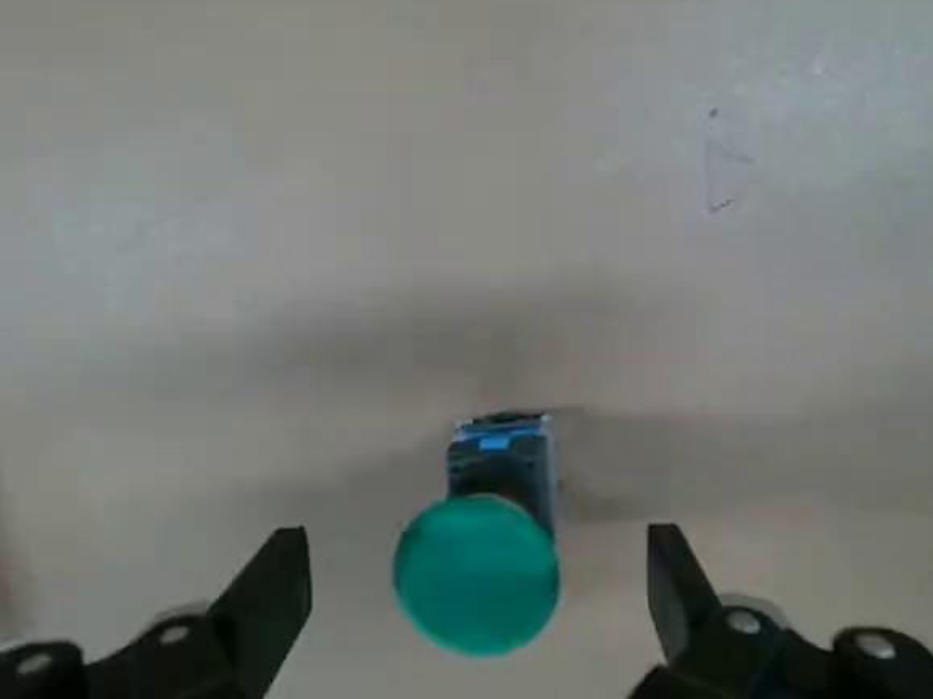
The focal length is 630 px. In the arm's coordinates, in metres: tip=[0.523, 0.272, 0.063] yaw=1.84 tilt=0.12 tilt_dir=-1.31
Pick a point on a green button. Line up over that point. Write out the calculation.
Green button: at (476, 569)
Going straight down, the gripper lands at: (483, 533)
Error right in the image ≈ 0.002 m
Error up in the image ≈ -0.001 m
Image right, in the arm's axes = (cos(yaw), sin(yaw)) = (cos(1.84), sin(1.84)) = (-0.266, 0.964)
Image up, in the arm's axes = (-sin(yaw), cos(yaw)) = (-0.964, -0.266)
Move = error right × image right + error up × image up = 0.002 × (-0.266, 0.964) + (-0.001) × (-0.964, -0.266) = (0.000, 0.002) m
Target = tip + move = (0.523, 0.272) + (0.000, 0.002) = (0.523, 0.274) m
Distance to move = √(0.000² + 0.002²) = 0.002 m
Lined up to begin with (within 0.02 m)? 0.002 < 0.02, so yes
